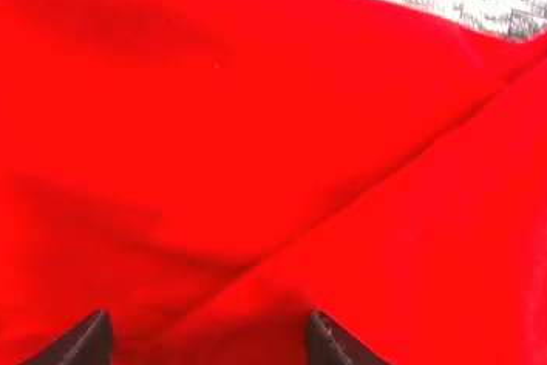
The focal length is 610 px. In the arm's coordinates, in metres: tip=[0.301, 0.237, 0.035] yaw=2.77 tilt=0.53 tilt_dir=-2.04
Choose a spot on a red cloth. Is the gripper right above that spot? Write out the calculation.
Red cloth: at (0, 129)
Going straight down, the gripper lands at: (205, 311)
Offset right in the picture ≈ -0.048 m
Offset up in the picture ≈ 0.047 m
Picture right, in the arm's axes = (cos(yaw), sin(yaw)) = (cos(2.77), sin(2.77)) = (-0.932, 0.363)
Picture up, in the arm's axes = (-sin(yaw), cos(yaw)) = (-0.363, -0.932)
Move = offset right × picture right + offset up × picture up = -0.048 × (-0.932, 0.363) + 0.047 × (-0.363, -0.932) = (0.028, -0.061) m
Goal = tip + move = (0.301, 0.237) + (0.028, -0.061) = (0.329, 0.176) m
Distance to move = √(0.028² + (-0.061)²) = 0.067 m
Lined up (within 0.02 m)? 0.067 ≥ 0.02, so no
